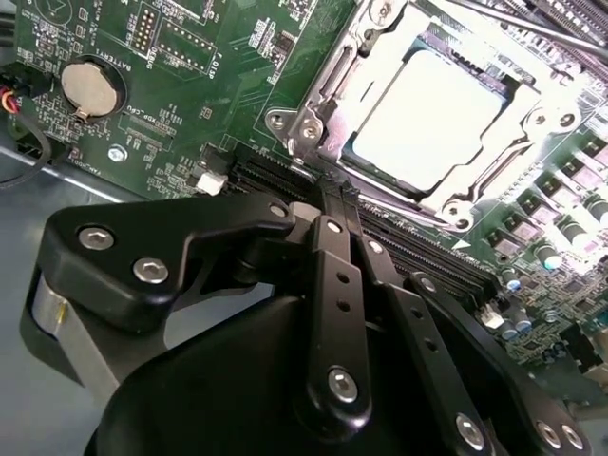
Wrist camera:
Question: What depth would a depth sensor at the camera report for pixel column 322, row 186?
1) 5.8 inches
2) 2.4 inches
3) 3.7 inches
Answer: 1

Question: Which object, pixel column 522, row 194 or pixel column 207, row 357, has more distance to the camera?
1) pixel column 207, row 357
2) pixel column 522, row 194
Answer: 2

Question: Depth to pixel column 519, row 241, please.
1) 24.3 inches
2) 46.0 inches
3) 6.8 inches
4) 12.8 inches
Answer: 3

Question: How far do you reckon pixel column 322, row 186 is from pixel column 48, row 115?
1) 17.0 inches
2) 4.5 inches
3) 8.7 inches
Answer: 2

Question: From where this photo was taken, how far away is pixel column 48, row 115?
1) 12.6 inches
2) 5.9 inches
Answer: 2

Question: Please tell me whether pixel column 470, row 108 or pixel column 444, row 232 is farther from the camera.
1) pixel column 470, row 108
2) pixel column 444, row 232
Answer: 2

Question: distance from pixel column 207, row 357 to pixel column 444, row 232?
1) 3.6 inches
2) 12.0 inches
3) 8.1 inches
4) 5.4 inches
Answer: 4

